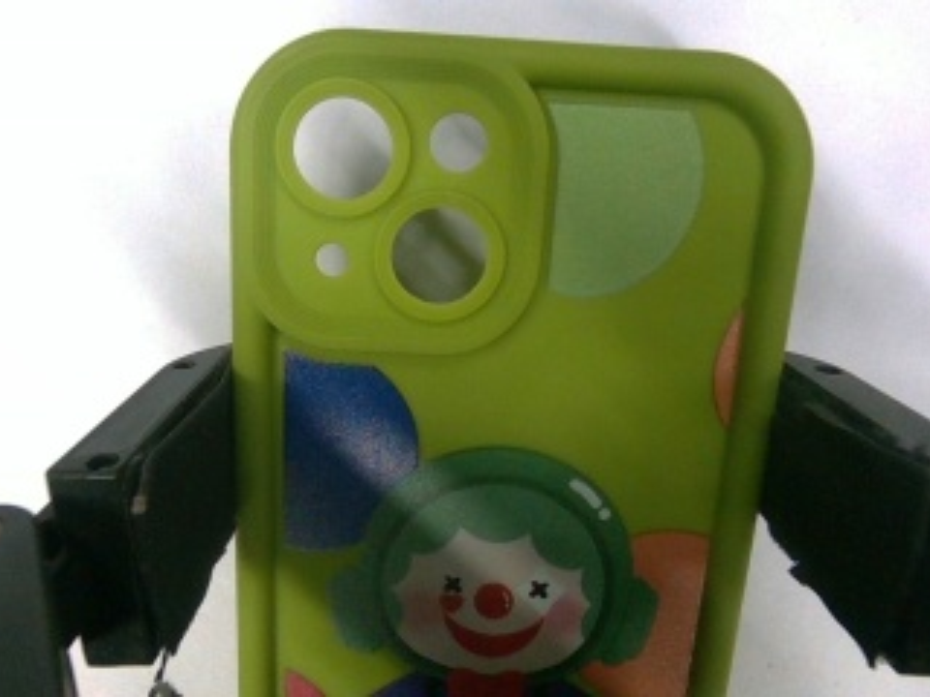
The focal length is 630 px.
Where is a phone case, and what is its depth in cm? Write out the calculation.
Pixel: (521, 201)
Edge pixels: (236, 364), (780, 364)
Size in the image = 780 − 236 = 544 px
True size ≈ 6.9 cm
Depth = focal length × true size ÷ size in the image = 630 × 6.9 ÷ 544 = 8.0 cm
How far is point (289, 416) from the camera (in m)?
0.082
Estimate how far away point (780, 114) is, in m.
0.072
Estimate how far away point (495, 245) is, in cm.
7.5
